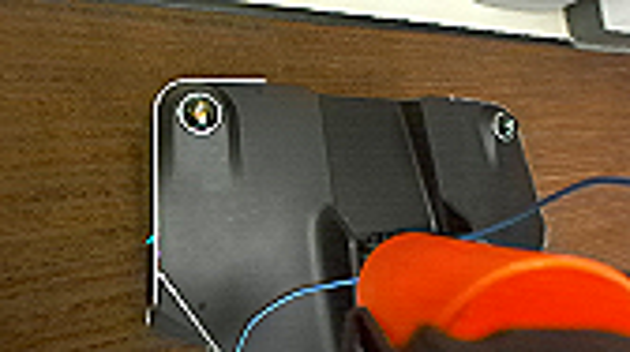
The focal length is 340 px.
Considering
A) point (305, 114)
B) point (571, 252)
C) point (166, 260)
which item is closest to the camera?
point (166, 260)

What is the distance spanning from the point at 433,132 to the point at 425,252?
18.46 inches

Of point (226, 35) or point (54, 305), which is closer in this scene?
point (54, 305)

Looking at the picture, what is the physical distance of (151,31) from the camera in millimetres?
637

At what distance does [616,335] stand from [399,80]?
716 mm

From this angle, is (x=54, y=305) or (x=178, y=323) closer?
(x=178, y=323)

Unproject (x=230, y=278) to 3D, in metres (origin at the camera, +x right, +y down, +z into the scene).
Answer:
(-0.099, 0.121, 0.399)

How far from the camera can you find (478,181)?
0.590 metres

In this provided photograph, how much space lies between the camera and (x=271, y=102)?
0.483 metres

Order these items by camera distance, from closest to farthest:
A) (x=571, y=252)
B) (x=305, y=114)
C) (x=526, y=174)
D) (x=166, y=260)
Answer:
(x=166, y=260) → (x=305, y=114) → (x=526, y=174) → (x=571, y=252)

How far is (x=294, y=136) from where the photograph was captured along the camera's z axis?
480mm

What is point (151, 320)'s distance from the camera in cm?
41.5

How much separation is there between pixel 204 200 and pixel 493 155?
508 mm

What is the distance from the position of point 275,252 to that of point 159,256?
13.2 centimetres

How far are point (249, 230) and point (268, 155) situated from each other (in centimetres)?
10.4

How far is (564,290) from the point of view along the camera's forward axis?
13.2 centimetres

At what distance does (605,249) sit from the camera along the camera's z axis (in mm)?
889

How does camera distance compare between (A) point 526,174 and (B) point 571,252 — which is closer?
(A) point 526,174

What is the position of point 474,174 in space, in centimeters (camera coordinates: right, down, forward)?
(27.7, -0.3, 59.1)

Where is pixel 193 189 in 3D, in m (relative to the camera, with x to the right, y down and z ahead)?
(-0.148, 0.016, 0.414)

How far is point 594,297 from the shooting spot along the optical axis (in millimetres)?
128

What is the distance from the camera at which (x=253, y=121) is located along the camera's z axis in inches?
18.28

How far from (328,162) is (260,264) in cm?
16.7
